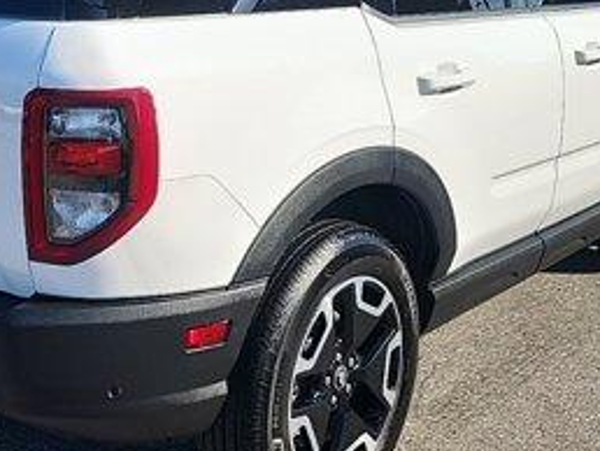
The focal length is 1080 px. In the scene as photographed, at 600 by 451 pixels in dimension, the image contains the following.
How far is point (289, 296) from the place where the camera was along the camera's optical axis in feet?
8.94

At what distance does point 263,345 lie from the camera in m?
2.71

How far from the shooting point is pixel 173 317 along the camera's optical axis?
247 cm

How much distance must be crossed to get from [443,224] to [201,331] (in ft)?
3.41

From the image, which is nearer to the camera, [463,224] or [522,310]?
[463,224]

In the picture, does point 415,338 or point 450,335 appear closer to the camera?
point 415,338

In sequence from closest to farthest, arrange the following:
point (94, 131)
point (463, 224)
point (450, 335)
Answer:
point (94, 131), point (463, 224), point (450, 335)

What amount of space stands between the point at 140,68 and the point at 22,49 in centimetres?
26

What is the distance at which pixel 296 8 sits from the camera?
2763 mm

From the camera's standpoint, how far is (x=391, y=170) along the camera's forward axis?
301cm

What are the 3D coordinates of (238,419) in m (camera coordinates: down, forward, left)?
(0.49, 2.74, 0.16)

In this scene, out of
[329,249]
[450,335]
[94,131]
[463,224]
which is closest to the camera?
[94,131]

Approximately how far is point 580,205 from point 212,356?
2144 mm

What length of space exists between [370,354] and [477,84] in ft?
3.00

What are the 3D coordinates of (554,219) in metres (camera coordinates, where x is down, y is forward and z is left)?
(-0.02, 4.08, -0.95)

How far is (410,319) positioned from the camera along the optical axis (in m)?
3.21

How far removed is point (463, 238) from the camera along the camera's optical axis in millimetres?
3473

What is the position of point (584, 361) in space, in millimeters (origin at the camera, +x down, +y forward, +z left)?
(523, 4279, -1100)

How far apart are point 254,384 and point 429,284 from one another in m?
0.86

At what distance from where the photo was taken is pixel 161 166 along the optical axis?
236cm

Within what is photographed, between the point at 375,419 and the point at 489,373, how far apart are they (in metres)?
1.07

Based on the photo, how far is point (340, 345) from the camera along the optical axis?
9.88 feet

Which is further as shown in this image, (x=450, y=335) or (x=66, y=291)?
(x=450, y=335)
